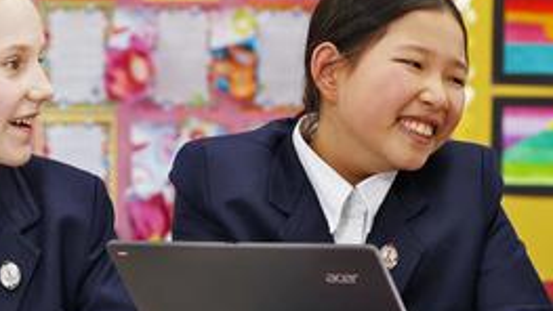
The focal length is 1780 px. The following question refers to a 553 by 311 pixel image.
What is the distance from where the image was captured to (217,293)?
5.84 feet

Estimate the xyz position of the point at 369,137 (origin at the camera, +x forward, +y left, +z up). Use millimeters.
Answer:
(2372, -123, 24)

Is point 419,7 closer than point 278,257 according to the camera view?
No

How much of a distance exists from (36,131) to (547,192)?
1440 mm

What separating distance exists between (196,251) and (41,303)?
576 millimetres

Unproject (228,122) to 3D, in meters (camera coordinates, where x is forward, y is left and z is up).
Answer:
(5.05, 0.14, 0.09)

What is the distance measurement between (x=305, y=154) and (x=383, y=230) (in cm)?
16

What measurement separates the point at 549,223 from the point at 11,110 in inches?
114

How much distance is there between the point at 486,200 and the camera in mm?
2383

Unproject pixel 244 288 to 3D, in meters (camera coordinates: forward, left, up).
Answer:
(1.76, 0.03, -0.13)

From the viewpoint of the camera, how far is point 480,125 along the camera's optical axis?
16.3ft

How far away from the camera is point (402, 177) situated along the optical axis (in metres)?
2.39

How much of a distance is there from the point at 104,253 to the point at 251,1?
2759mm

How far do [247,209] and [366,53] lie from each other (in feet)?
0.87

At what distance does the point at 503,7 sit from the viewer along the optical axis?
16.2 ft

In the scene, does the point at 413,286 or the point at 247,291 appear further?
the point at 413,286

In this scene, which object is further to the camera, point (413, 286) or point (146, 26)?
point (146, 26)

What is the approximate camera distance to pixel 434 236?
7.62 ft

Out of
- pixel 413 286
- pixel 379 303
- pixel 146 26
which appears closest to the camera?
pixel 379 303

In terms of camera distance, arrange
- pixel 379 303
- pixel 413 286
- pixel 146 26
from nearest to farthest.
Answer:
pixel 379 303 → pixel 413 286 → pixel 146 26

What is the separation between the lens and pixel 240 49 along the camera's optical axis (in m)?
5.04

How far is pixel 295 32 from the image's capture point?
5.04m

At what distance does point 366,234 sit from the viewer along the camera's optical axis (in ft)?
7.70
